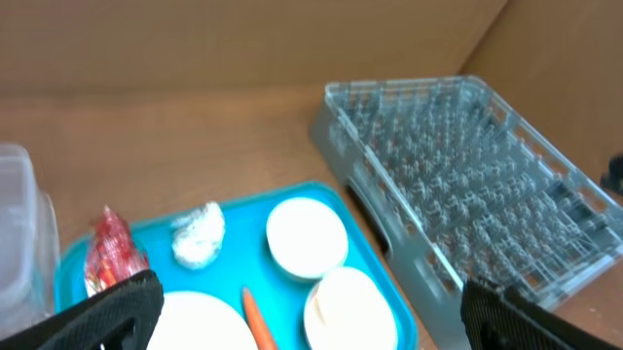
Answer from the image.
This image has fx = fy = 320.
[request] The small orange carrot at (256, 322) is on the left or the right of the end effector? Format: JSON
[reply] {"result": "left"}
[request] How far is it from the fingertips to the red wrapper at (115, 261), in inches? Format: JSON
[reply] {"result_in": 15.0}
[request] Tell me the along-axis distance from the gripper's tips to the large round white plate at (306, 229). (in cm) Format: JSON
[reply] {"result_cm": 31.9}
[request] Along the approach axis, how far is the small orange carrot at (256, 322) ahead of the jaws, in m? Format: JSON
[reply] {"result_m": 0.199}
